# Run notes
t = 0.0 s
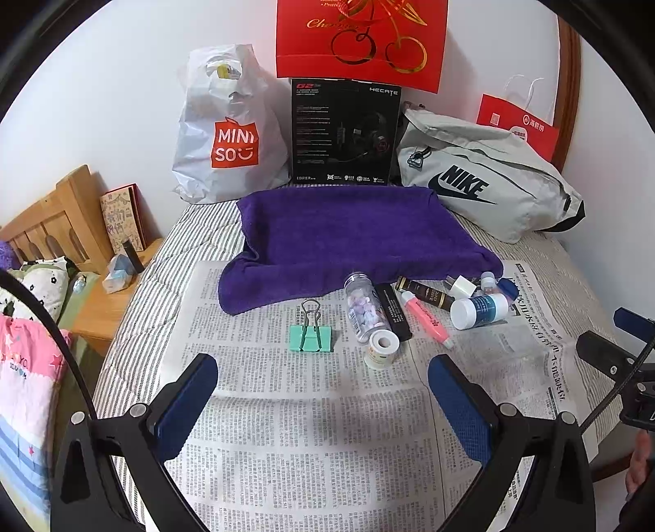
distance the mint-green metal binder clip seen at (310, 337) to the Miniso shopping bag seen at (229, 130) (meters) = 0.354
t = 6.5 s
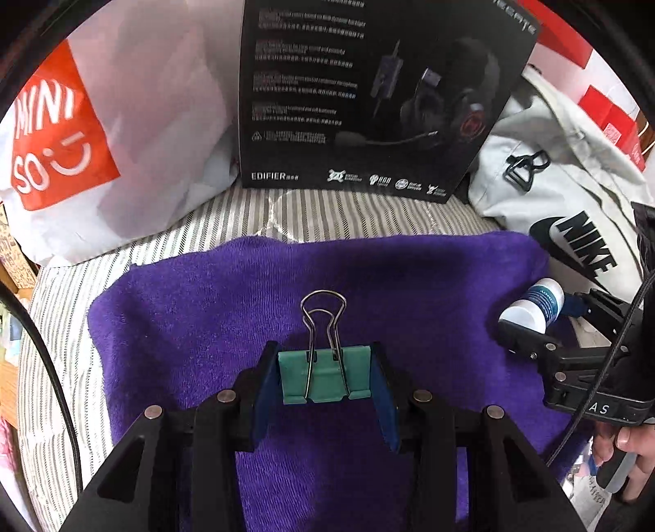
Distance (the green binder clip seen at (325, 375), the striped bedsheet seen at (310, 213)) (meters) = 0.133
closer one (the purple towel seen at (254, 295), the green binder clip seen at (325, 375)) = green binder clip
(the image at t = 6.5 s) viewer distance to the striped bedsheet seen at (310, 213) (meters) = 0.196
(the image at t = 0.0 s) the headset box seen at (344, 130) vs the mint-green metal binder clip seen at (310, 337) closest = mint-green metal binder clip
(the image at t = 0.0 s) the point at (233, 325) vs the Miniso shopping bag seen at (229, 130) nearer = point at (233, 325)
